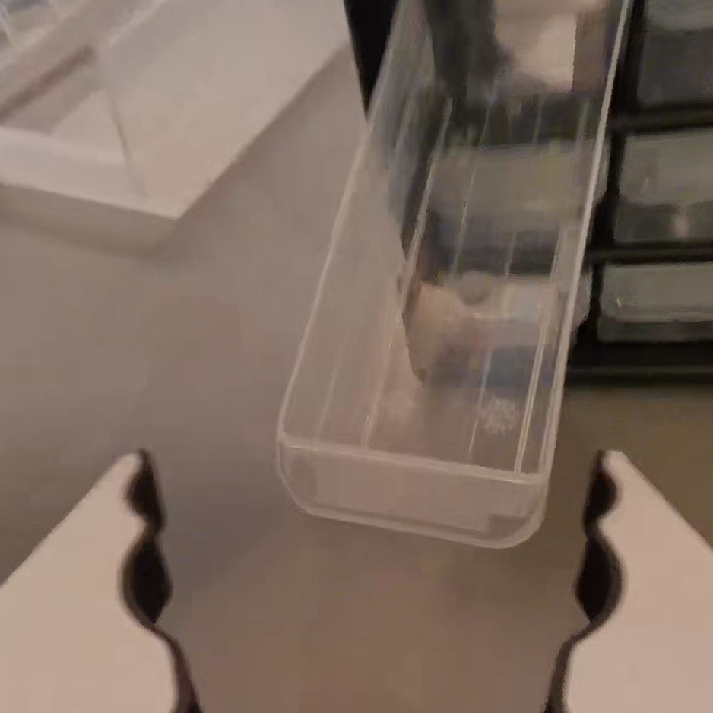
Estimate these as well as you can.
> I want to know how far pixel 286,606 is from the camera. Report lengths in cm.
22.5
> Which is the more distant of pixel 613,492 and the grey table at 1,327?
grey table at 1,327
> Is pixel 451,626 set back farther from the camera than pixel 254,508?
No.
> What's the camera's distance to pixel 679,127? Report lengths in cm.
19.5
> In this picture, how far from the camera is pixel 39,316? Report lengths in cm.
38.9
> Please tell me the depth of pixel 343,257 as seen from the camera. Report lengths in cm.
16.2
